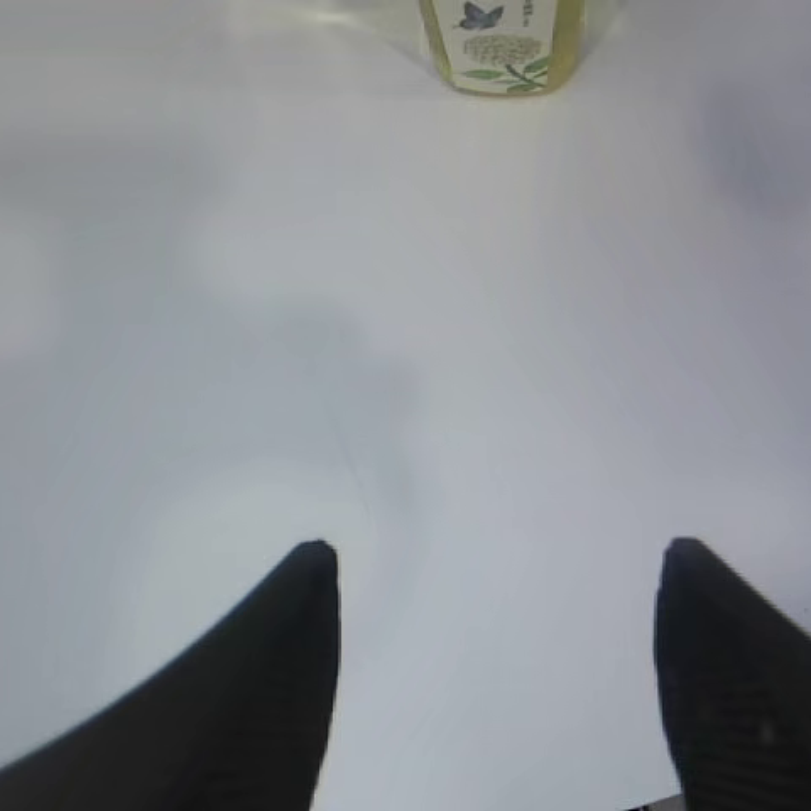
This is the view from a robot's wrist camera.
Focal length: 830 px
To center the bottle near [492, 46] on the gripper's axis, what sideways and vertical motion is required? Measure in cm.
right: 0.1 centimeters / up: 7.6 centimeters

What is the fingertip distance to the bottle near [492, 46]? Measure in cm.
23.6 centimeters

